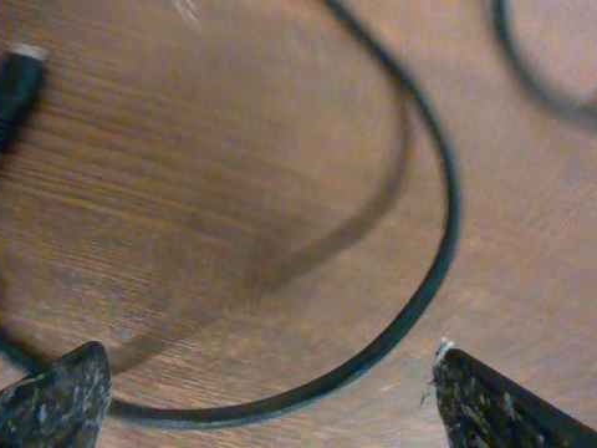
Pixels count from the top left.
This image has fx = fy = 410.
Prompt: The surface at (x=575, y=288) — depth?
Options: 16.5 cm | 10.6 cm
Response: 16.5 cm

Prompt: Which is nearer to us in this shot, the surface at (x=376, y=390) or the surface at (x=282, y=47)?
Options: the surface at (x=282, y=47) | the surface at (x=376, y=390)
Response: the surface at (x=376, y=390)

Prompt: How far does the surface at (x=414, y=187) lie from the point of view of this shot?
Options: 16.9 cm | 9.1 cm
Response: 16.9 cm

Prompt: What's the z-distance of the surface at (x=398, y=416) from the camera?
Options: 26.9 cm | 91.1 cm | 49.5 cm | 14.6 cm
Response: 14.6 cm

